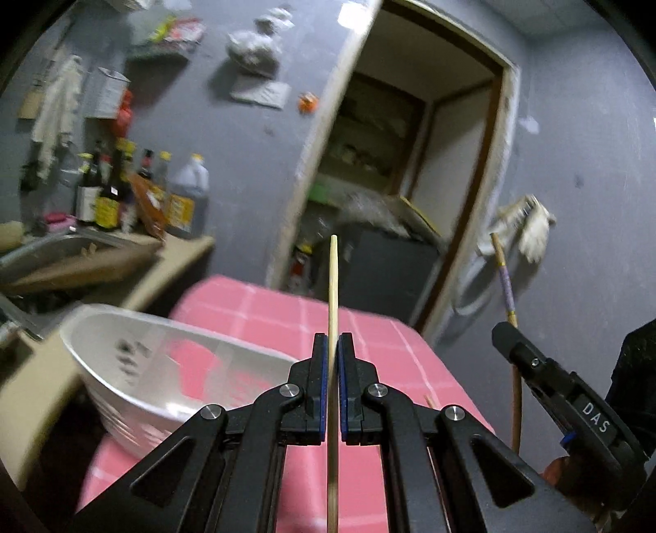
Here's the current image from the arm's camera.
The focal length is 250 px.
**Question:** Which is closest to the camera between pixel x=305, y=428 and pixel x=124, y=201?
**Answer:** pixel x=305, y=428

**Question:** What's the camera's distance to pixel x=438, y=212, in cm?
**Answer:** 144.2

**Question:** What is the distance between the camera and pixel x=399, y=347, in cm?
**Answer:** 46.7

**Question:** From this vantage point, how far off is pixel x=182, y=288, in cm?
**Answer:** 79.9

